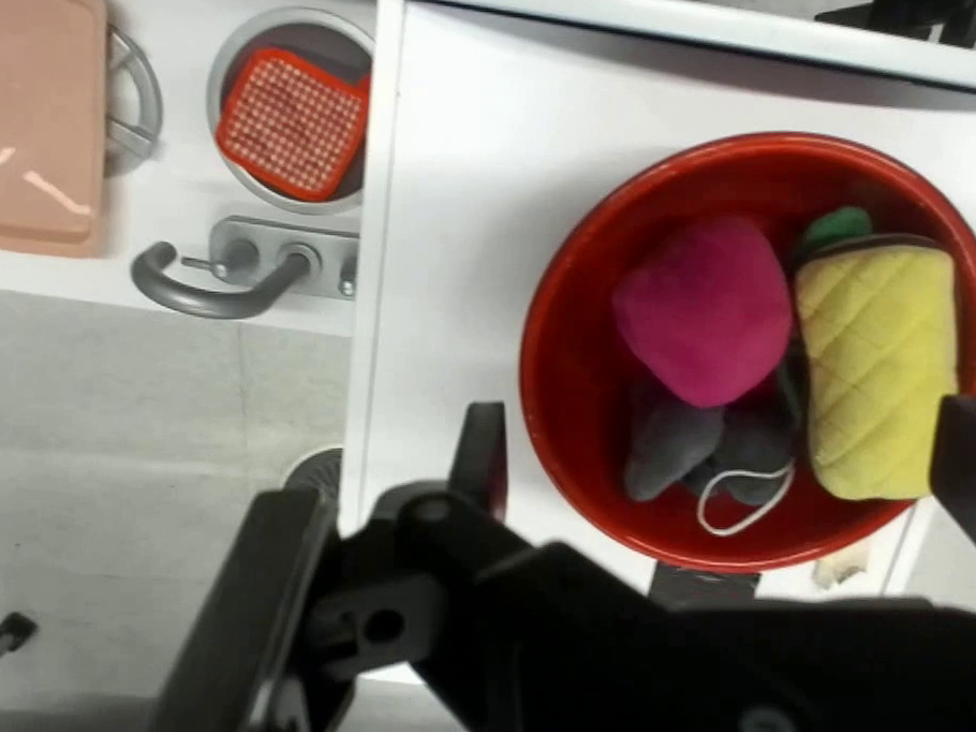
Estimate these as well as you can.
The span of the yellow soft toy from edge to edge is 4.5cm.
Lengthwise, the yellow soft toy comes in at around 7.9cm.
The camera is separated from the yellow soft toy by 23.9cm.
